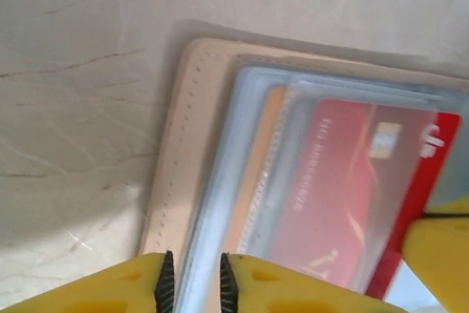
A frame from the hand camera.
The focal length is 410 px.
**Question:** How much lateral travel brings the tool tip in line with the red card located at (342, 191)?
Options: 4.3 centimetres left | 4.3 centimetres right
**Answer:** 4.3 centimetres right

**Question:** How far must you still advance to be level with the red card located at (342, 191)?
Options: 6.8 centimetres | 3.1 centimetres
**Answer:** 3.1 centimetres

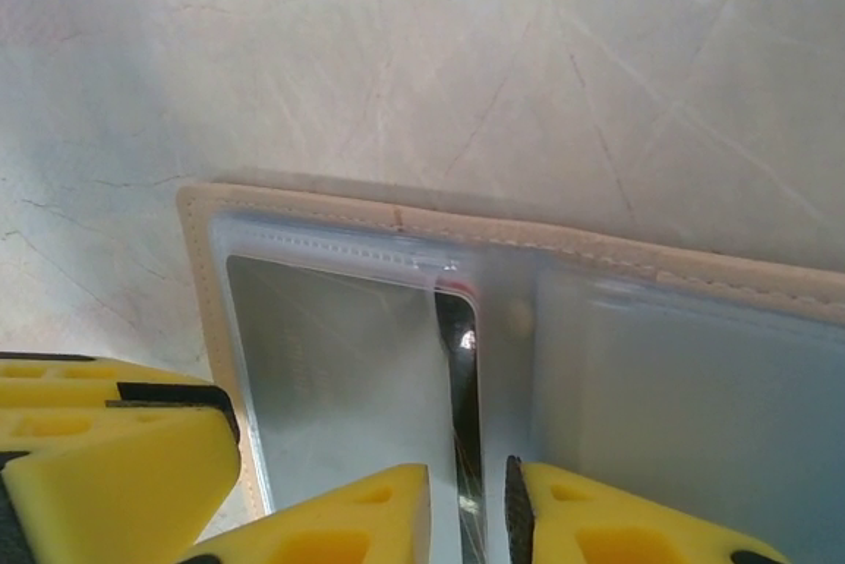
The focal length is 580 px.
**Question:** How far must you still advance to be level with the credit cards located at (463, 362)?
**Answer:** 1.6 centimetres.

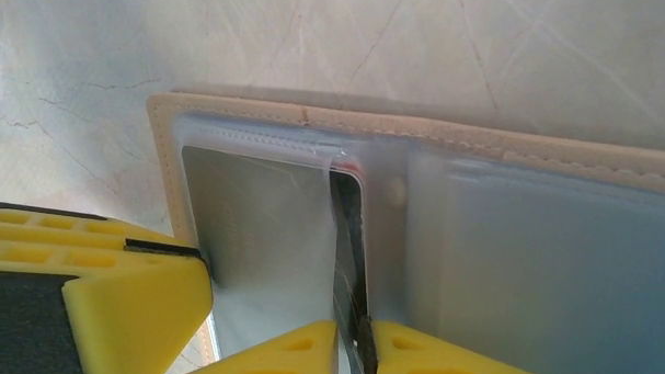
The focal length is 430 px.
**Question:** How far must you still advance to be level with the dark credit card located at (347, 245)?
**Answer:** 0.9 centimetres.

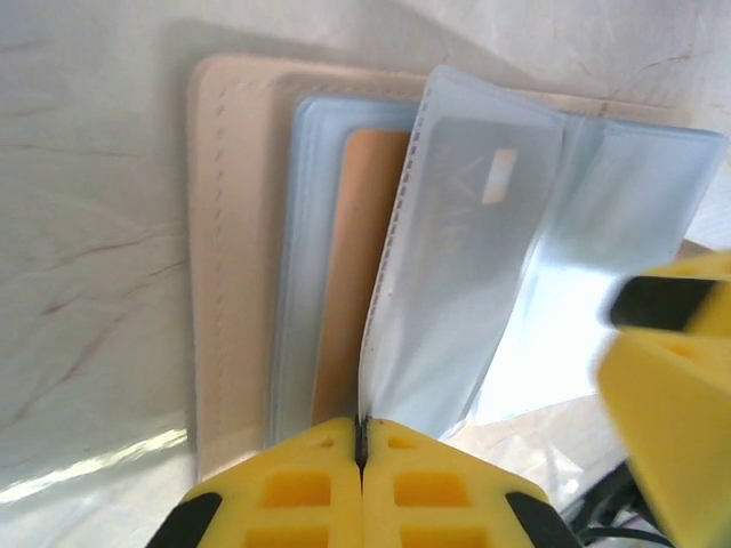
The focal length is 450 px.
**Question:** How far must you still advance to be level with the orange-brown strip located at (355, 263)?
**Answer:** 0.5 centimetres.

